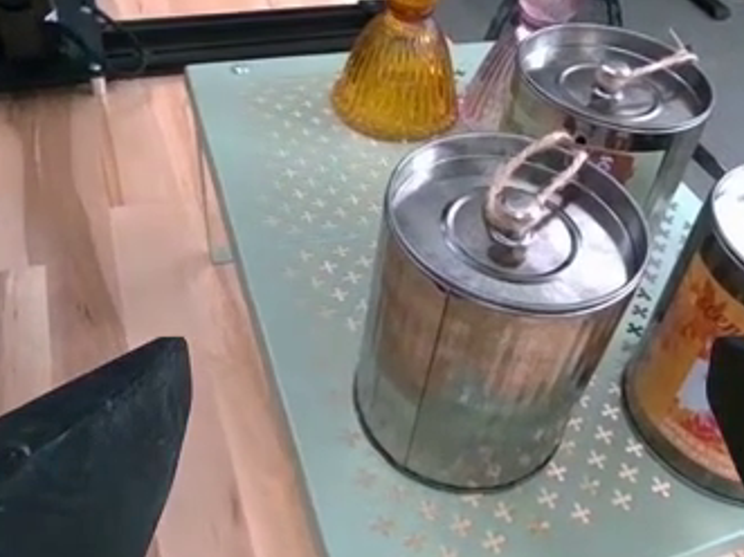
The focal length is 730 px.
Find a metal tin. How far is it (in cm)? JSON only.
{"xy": [495, 315], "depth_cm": 18.3}
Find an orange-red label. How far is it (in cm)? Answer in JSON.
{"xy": [704, 317], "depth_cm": 22.1}
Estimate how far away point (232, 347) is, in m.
0.454
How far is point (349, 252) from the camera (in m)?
0.313
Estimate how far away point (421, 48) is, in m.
0.365
